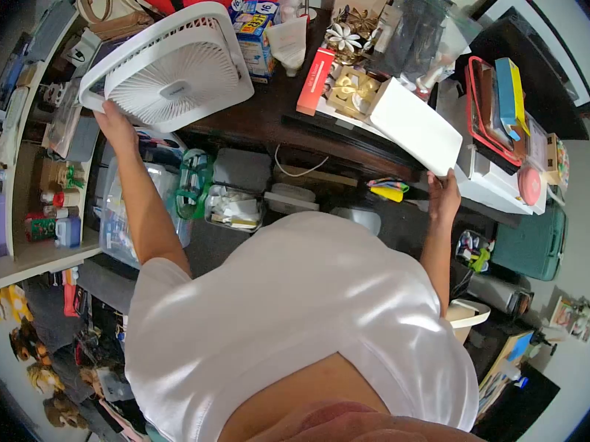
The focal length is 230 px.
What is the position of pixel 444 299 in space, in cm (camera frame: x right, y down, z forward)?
(29.0, 15.8, 35.3)

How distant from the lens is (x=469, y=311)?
3.056ft

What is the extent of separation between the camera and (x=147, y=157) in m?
1.130

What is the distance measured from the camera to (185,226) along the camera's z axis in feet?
3.683

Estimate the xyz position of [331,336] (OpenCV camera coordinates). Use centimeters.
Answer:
(3.0, 9.8, 17.1)

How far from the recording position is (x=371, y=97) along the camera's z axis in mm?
413

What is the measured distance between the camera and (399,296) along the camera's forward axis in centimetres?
19.7

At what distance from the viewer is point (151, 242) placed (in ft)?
1.047

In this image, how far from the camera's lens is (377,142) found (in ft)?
1.539

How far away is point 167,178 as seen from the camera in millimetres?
849

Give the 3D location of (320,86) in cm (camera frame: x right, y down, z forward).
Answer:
(5.1, -27.6, 40.3)

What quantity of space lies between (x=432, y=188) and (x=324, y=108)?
0.295m

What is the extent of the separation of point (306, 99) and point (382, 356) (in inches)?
17.30

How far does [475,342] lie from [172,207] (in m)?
1.983

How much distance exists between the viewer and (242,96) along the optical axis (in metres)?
0.440
